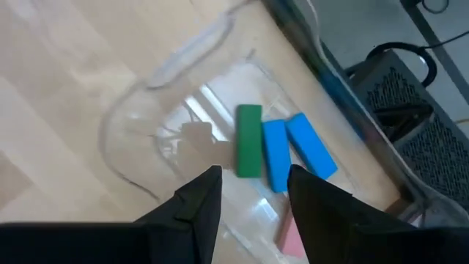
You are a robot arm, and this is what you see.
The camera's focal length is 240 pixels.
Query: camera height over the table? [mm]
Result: roughly 253 millimetres
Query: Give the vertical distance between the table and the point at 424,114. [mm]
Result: roughly 29 millimetres
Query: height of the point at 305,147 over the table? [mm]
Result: roughly 17 millimetres
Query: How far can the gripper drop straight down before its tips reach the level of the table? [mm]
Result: roughly 147 millimetres
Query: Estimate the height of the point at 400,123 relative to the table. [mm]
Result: roughly 18 millimetres
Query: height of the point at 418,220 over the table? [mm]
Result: roughly 22 millimetres
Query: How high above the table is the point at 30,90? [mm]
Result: roughly 0 millimetres
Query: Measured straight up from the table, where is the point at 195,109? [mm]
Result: roughly 0 millimetres
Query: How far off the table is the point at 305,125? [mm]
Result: roughly 17 millimetres
